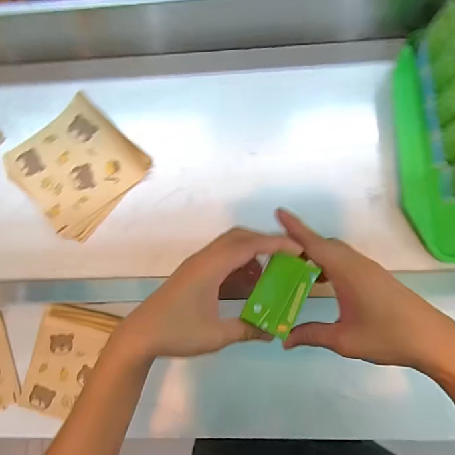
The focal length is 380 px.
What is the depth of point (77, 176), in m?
0.494
